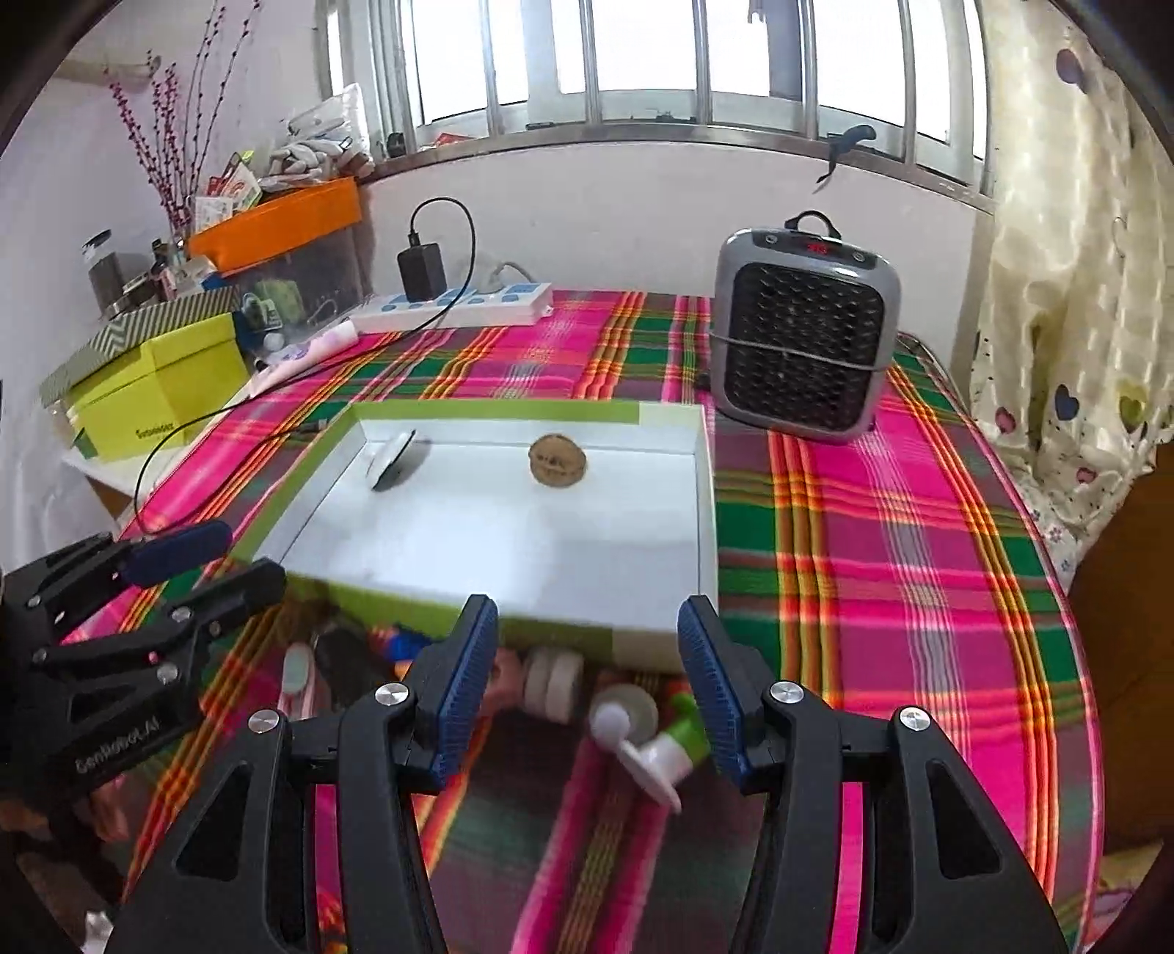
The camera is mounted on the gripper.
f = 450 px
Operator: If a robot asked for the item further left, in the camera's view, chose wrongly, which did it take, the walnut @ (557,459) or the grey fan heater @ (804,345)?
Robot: the grey fan heater
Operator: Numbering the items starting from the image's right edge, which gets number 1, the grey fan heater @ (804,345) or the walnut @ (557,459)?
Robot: the grey fan heater
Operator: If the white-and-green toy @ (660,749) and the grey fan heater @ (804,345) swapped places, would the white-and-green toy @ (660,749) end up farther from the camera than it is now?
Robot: yes
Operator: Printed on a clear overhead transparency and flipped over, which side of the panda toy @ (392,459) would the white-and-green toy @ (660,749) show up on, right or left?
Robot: left
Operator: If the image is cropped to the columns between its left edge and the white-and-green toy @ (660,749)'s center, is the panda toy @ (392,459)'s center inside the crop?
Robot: yes
